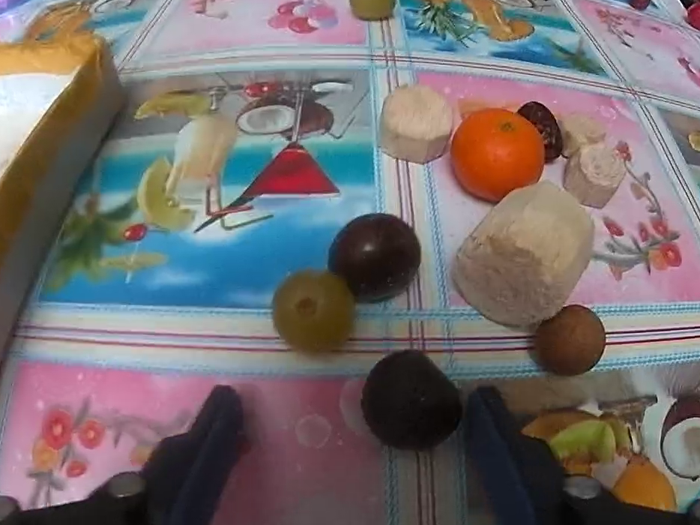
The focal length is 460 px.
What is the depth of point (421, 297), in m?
0.14
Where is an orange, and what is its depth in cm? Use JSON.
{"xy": [498, 152], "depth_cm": 14.8}
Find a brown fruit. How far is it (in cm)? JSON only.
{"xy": [569, 342], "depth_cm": 11.8}
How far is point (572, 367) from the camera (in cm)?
12.0
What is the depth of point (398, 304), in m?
0.14
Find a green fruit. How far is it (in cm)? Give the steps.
Pixel: (311, 304)
Edges: (273, 309), (354, 313)
Span in pixels = sqrt((354 - 273)^2 + (313 - 309)^2) = 81 px
Actual span ≈ 2.1 cm
Depth = focal length * actual span / span in pixels = 460 * 2.1 / 81 = 11.9 cm
